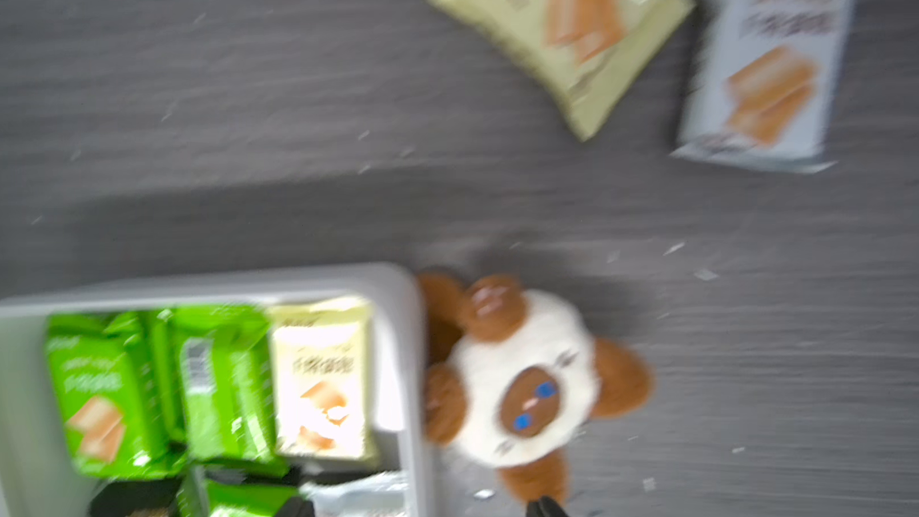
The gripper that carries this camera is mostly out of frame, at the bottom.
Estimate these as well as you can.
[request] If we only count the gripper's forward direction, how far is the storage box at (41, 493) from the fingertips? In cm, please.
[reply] 5.5 centimeters
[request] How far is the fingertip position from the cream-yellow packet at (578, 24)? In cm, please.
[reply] 16.5 centimeters
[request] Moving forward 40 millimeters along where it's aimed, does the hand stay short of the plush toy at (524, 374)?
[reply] yes
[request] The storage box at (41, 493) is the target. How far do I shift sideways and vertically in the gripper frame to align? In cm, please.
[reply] 18.0 centimeters left, 6.7 centimeters down
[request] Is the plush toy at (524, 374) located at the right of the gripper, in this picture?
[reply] yes
